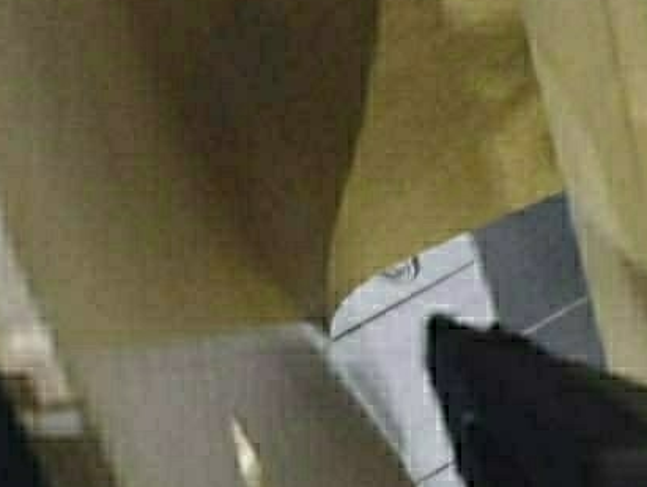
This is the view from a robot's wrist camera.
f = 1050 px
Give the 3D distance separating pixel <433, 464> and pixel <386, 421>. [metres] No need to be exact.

0.1

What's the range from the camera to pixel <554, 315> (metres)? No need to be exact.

1.3

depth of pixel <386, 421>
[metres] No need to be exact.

1.2

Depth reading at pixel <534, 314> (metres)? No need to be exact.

1.3

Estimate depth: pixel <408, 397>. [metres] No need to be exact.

1.2

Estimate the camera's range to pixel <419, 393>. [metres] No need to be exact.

1.3

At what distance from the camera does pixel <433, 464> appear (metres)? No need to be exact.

1.3

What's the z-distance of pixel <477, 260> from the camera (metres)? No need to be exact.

1.2

